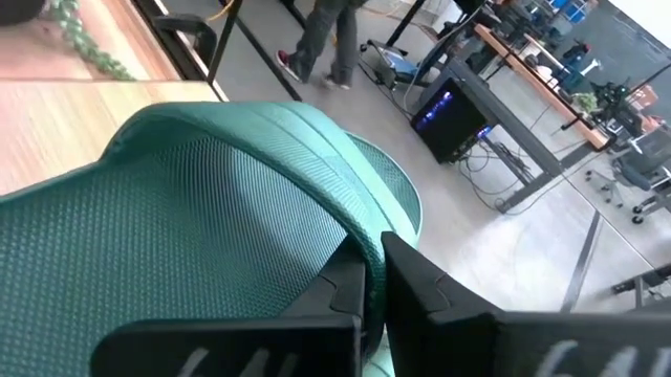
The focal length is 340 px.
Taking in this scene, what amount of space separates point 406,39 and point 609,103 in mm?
2166

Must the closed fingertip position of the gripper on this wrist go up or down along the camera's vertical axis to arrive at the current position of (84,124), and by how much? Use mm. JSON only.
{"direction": "up", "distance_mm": 69}

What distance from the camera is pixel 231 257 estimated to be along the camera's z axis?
133mm

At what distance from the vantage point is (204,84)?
36.4cm

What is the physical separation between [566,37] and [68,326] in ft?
14.669

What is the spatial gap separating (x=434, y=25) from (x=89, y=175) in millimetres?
4249

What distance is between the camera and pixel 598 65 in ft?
11.561

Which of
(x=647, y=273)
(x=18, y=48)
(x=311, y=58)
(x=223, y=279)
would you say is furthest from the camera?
(x=647, y=273)

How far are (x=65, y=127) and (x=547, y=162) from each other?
9.405 feet

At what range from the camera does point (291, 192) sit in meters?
0.151

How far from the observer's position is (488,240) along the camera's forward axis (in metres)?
2.396

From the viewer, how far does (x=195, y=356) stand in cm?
3.6

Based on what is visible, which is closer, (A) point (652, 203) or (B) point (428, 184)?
(B) point (428, 184)

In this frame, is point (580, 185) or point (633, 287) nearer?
point (633, 287)

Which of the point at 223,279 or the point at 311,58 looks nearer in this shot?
the point at 223,279

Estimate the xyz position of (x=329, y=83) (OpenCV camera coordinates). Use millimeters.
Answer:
(-85, -812, 2588)

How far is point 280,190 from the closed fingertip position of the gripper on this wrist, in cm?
5.8

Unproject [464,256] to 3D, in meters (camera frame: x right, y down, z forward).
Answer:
(0.777, 0.416, 2.124)

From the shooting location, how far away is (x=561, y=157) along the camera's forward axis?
8.714 feet

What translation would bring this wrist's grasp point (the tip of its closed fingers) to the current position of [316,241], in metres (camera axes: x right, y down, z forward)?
(-0.021, 0.003, 0.034)

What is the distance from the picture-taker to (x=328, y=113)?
2325 mm

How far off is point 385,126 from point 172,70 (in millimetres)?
2336

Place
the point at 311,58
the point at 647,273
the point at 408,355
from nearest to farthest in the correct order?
the point at 408,355
the point at 311,58
the point at 647,273

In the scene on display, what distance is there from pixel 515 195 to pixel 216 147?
10.159 ft

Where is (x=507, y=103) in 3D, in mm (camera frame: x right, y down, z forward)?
(1442, -748, 2916)

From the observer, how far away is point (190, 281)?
0.123m

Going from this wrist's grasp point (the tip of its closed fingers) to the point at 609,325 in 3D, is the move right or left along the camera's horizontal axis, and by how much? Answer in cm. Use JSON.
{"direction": "right", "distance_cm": 1.8}
